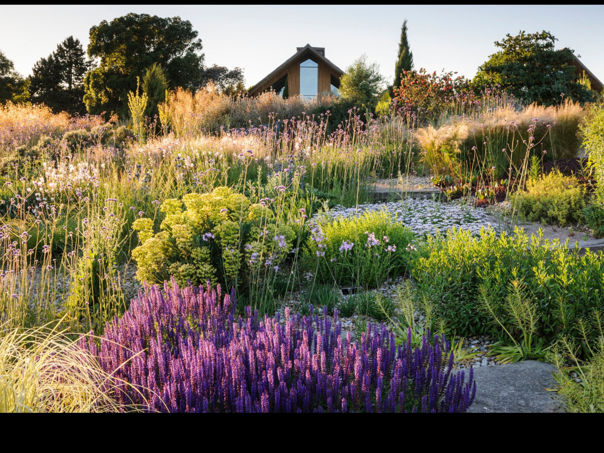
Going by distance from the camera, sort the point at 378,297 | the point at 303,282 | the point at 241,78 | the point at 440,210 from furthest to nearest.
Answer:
the point at 241,78 > the point at 440,210 > the point at 303,282 > the point at 378,297

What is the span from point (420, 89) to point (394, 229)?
33.9ft

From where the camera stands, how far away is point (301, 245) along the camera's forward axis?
4.78 m

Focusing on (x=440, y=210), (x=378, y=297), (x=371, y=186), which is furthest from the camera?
(x=371, y=186)

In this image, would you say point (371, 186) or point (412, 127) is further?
point (412, 127)

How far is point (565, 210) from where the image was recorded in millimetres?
6028

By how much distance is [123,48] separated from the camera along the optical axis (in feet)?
78.0

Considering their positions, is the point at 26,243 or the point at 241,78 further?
the point at 241,78

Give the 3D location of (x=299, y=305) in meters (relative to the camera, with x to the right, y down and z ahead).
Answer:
(-0.02, 0.62, 3.75)

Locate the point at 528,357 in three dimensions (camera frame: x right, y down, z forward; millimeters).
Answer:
(1325, 766, 2799)

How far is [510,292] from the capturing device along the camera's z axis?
2.91 metres

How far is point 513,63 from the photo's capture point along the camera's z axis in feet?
50.2

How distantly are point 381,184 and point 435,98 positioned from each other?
231 inches

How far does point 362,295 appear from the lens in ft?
12.1

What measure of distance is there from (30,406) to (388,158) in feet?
25.6

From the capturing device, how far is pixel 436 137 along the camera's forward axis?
914 cm

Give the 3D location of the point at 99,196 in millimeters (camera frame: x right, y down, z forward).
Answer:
(-2470, -362, 5851)

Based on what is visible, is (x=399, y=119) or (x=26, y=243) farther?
(x=399, y=119)

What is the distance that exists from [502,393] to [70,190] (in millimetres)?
4380

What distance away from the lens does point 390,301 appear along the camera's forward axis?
361 centimetres

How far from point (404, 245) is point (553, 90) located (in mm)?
13463

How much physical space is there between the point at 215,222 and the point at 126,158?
17.3ft

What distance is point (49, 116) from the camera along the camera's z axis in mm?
18936
